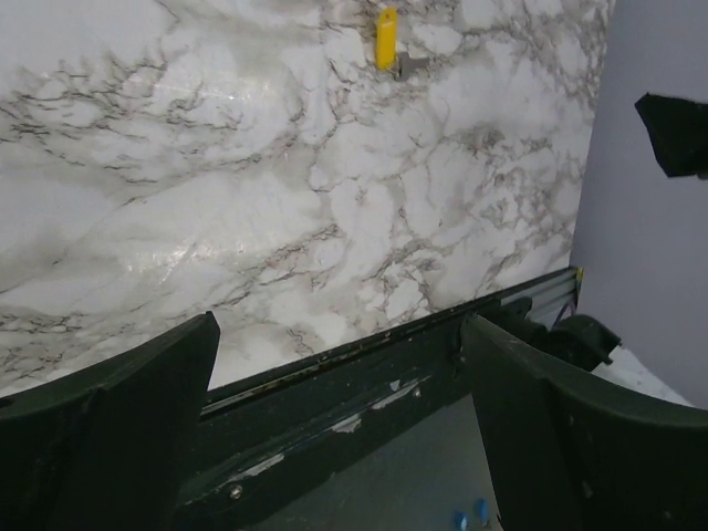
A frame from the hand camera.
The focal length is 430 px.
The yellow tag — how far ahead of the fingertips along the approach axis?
29.5 cm

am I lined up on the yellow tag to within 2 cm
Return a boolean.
false

